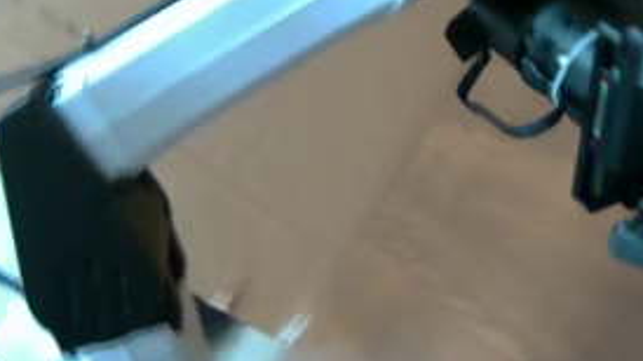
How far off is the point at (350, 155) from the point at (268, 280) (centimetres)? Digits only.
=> 20.3
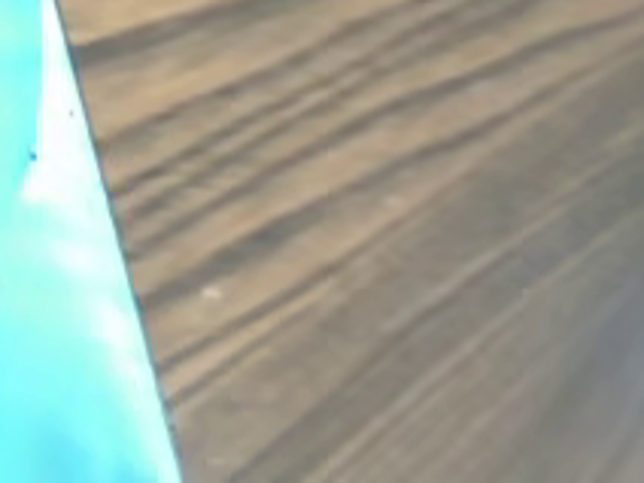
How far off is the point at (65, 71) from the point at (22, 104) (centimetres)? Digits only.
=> 1.0
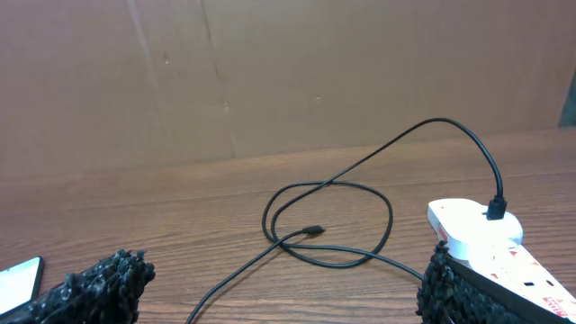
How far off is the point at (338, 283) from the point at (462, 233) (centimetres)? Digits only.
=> 13.3
